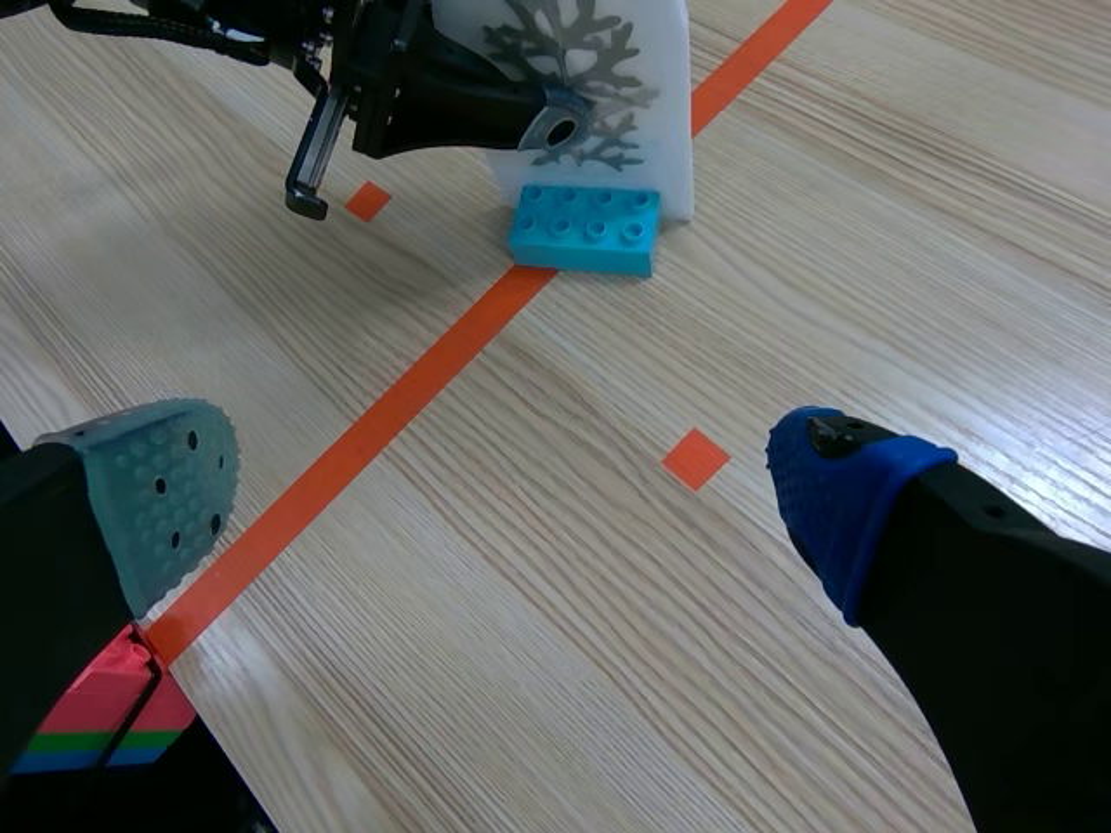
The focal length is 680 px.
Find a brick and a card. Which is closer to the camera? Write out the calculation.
Brick: pixel (585, 228), depth: about 30.6 cm
Card: pixel (608, 52), depth: about 24.1 cm
Depths: 24.1 < 30.6
Closer: card
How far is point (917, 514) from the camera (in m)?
0.082
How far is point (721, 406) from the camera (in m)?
0.287
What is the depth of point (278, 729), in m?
0.263
